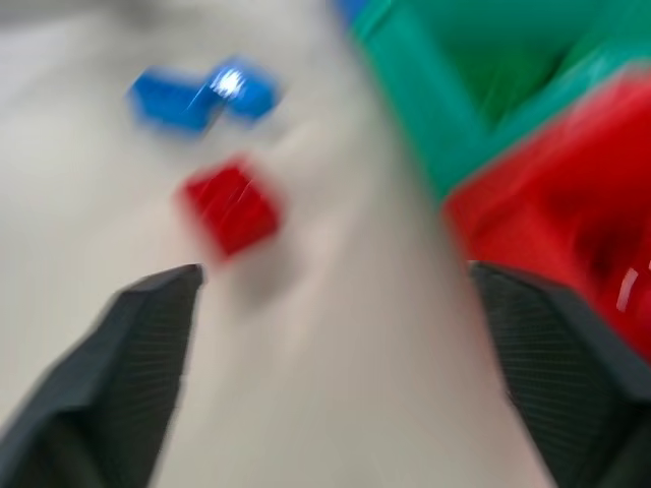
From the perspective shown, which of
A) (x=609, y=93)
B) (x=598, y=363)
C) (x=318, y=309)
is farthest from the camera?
(x=318, y=309)

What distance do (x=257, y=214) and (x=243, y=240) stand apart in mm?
12

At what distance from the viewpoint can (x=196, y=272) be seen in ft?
0.324

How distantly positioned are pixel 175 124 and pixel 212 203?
0.061 metres

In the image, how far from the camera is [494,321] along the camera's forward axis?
0.091 meters

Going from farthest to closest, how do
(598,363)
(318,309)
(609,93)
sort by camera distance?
(318,309)
(609,93)
(598,363)

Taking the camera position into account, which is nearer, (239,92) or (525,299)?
(525,299)

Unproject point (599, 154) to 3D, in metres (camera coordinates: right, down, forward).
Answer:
(0.088, -0.028, 0.125)

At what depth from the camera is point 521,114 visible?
13.2 cm

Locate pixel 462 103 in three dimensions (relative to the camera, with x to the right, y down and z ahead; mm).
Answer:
(55, -54, 154)

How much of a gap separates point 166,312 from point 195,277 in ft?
0.066

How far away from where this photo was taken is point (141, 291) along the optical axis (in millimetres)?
74

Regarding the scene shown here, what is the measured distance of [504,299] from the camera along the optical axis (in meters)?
0.086

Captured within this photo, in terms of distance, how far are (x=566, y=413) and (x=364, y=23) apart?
19.6cm

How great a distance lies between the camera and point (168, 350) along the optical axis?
78 mm

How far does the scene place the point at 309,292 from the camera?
16.6cm

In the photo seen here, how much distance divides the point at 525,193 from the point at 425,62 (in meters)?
0.075

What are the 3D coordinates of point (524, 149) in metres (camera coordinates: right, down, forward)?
(0.066, -0.030, 0.128)

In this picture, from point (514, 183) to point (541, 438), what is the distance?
82 millimetres

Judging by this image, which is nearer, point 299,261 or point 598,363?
point 598,363

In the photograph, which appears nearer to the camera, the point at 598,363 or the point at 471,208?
the point at 598,363

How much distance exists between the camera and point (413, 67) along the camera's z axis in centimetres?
17.3

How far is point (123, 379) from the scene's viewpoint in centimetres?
6.1
